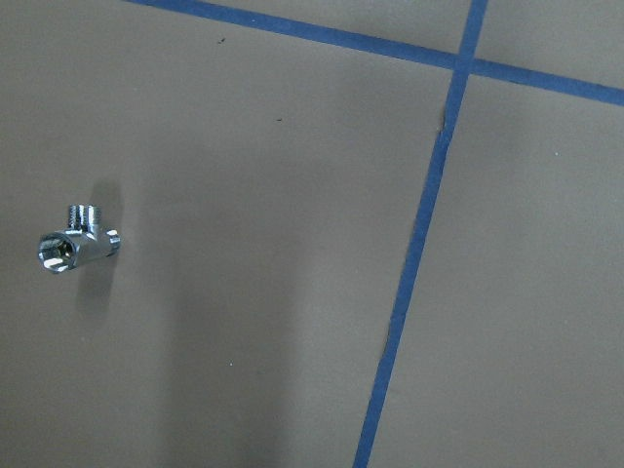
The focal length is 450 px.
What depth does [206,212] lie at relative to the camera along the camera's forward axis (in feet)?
1.02

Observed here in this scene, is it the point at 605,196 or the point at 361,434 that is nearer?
the point at 605,196

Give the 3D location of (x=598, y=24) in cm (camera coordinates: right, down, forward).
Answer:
(18.1, -13.1, 28.3)

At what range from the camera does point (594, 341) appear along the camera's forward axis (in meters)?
0.30

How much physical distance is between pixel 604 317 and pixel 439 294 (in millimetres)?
110

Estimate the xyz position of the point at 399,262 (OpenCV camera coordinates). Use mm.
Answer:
(59, 21, 306)

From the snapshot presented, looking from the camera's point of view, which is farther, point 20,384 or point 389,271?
point 20,384

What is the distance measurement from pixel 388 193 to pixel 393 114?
52 millimetres

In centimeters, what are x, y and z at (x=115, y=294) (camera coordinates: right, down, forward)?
(-14.0, 4.5, 32.1)

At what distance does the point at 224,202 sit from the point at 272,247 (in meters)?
0.04

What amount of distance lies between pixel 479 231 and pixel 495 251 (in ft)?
0.06

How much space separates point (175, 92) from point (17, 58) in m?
0.12

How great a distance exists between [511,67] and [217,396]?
0.983ft

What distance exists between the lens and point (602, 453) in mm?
308

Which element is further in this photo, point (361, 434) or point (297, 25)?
point (361, 434)

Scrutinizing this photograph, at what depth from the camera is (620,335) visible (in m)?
0.30

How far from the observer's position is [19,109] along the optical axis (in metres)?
0.31

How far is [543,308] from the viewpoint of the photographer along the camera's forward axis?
302 mm

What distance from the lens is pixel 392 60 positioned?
0.964 ft

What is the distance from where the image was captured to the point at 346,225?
1.004ft

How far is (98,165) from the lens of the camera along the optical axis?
31.3 centimetres
